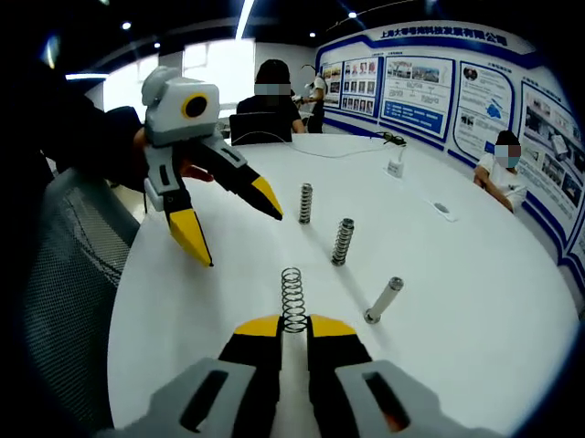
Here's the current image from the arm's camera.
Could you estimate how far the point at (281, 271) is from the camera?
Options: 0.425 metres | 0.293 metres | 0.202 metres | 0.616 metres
0.202 metres

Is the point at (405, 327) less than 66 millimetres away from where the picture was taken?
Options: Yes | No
No

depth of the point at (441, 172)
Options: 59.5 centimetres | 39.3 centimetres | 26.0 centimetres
59.5 centimetres

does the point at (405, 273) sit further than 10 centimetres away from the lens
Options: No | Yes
Yes

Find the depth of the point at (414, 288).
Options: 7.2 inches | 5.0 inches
7.2 inches

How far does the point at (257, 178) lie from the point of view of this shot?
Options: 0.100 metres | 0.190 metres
0.190 metres

